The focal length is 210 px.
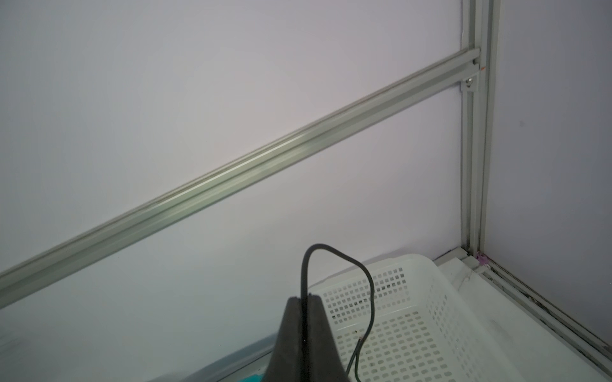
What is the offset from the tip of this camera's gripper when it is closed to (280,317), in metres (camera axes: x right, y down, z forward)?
(-0.045, 0.213, 0.359)

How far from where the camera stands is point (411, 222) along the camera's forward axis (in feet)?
1.48

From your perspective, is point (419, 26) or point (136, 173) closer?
point (136, 173)

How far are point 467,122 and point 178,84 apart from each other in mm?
448

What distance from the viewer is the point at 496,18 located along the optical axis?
0.29 m

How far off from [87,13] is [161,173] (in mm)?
163

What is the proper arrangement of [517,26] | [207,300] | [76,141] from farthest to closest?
1. [207,300]
2. [517,26]
3. [76,141]

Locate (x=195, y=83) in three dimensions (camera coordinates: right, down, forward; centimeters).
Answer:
(-12.7, -11.3, 25.6)

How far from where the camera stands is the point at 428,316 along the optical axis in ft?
1.34

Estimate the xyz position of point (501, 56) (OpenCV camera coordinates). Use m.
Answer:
(0.288, -0.174, 0.310)

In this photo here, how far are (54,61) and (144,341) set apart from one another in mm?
415

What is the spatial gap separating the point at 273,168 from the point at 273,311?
11.73 inches

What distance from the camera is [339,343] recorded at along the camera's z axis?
1.427 feet

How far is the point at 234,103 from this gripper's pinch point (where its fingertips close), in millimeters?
249

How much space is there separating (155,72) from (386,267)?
1.517 ft

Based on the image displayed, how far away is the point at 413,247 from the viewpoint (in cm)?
48.2

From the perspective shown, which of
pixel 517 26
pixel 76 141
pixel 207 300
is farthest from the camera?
pixel 207 300

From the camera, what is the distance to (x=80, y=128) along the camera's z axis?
0.798 feet

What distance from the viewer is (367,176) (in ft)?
1.23

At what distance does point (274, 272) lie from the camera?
40.0 cm

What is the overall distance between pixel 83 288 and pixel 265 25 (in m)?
0.43

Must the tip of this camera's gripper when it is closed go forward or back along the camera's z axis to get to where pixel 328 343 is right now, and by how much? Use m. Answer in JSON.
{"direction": "back", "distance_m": 0.027}

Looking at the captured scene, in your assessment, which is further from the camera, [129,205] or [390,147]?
[390,147]

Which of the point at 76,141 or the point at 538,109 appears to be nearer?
the point at 76,141

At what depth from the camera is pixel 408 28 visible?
0.976 ft

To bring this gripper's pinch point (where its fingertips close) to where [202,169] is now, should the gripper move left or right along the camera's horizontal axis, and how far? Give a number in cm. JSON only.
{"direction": "left", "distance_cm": 13.6}

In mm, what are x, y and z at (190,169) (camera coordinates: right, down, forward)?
(-152, -20, 293)
